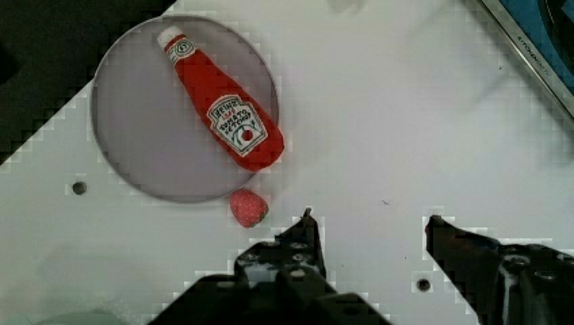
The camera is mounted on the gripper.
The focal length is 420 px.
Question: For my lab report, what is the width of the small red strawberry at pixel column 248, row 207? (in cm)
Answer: About 4.8 centimeters.

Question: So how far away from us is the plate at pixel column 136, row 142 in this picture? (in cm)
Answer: About 54.4 centimeters.

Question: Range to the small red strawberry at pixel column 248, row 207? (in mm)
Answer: About 517 millimeters.

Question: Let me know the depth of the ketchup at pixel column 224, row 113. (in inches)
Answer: About 19.2 inches.

